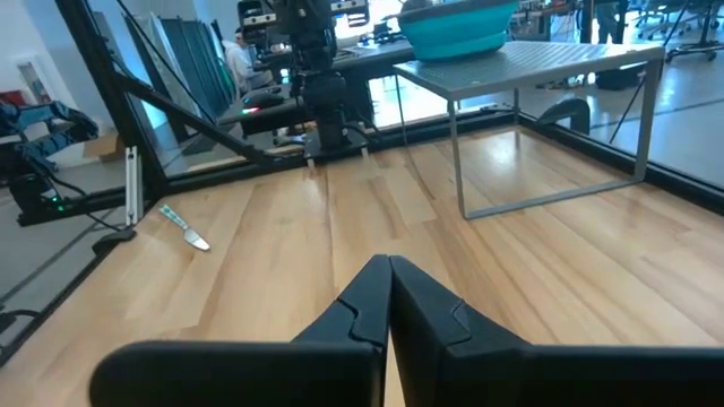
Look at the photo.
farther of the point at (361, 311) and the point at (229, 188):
The point at (229, 188)
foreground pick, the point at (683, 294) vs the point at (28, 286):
The point at (683, 294)
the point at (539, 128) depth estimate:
25.6 inches
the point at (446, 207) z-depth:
18.7 inches
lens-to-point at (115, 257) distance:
20.5 inches
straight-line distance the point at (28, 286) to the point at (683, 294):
28.8 inches
